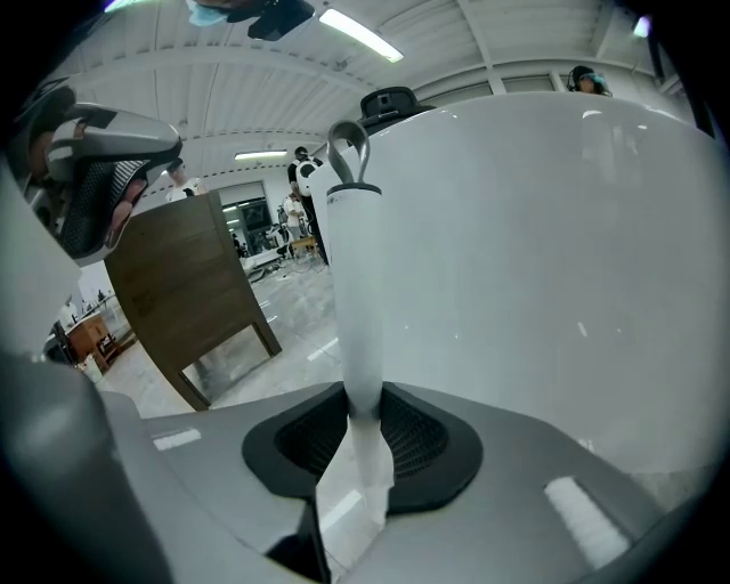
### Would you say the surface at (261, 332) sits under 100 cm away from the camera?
yes

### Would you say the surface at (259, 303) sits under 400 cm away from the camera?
yes

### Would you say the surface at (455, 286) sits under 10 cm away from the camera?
no

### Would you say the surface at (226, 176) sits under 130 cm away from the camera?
no

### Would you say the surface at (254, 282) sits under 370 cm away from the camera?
yes

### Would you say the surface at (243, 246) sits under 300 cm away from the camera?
no

